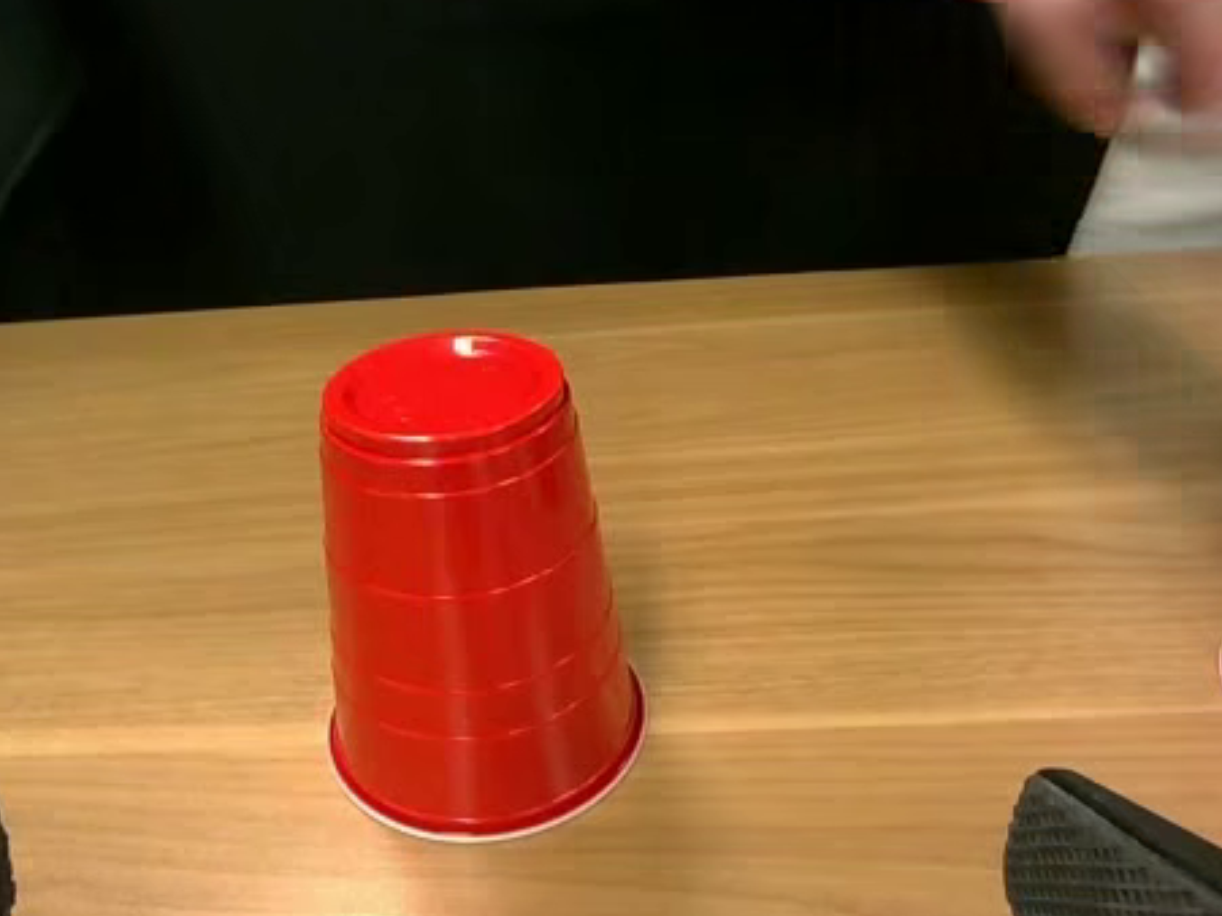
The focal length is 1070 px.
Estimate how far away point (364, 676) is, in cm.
27.5
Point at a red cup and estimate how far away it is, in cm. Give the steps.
Position in the image: (491, 703)
Edges: (473, 335), (491, 837)
Size in the image = √((491 - 473)² + (837 - 335)²) = 502 px
Physical size ≈ 13.4 cm
Distance from the camera = focal length · physical size / size in the image = 1070 · 13.4 / 502 = 28.6 cm
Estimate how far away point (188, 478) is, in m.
0.461
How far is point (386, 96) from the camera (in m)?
0.678
